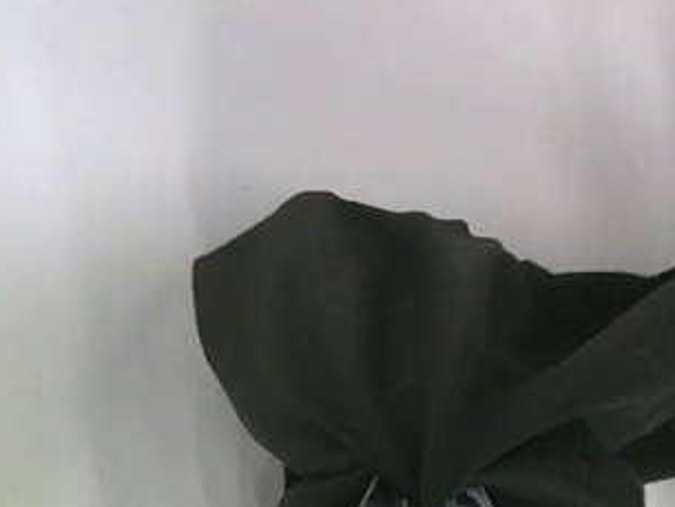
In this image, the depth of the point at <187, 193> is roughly 454 millimeters.
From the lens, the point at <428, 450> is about 128 millimeters away.
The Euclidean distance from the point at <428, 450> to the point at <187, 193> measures 343 millimeters.
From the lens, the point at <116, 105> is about 469 millimeters away.
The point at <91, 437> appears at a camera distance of 410 millimeters.
